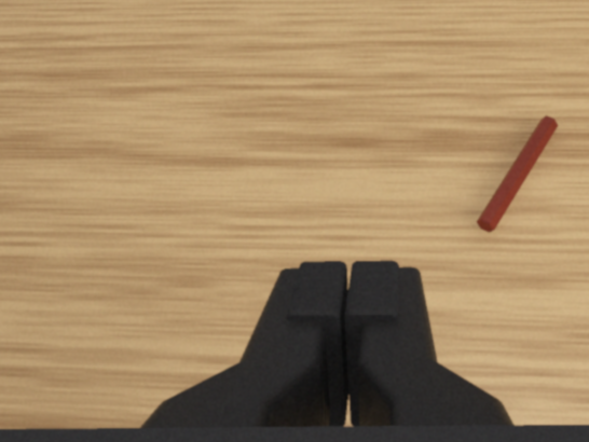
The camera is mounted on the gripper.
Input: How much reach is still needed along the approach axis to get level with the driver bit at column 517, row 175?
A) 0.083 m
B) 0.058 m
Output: A)
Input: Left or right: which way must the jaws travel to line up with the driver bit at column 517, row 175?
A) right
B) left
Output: A)
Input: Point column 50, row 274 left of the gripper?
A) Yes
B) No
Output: A)
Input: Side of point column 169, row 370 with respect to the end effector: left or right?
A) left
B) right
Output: A)
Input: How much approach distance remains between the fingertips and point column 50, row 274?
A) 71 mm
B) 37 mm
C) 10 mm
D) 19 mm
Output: A)
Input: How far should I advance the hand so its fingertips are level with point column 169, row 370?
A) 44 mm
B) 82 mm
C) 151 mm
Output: A)
